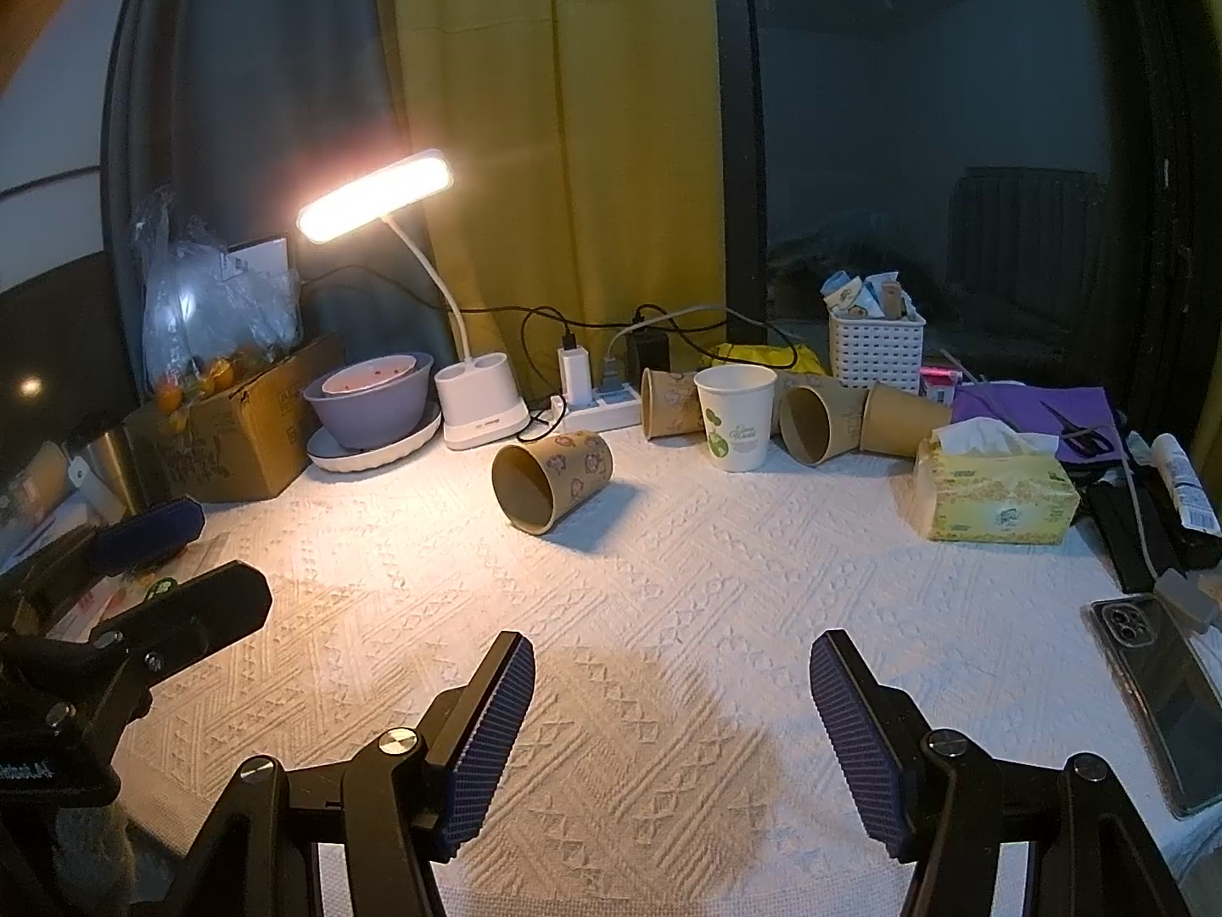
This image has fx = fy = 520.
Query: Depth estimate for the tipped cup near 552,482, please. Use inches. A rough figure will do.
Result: 15 in or so.
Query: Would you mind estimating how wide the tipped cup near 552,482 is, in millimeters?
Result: 64 mm wide.
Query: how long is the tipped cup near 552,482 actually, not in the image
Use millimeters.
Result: It comes to about 100 mm.
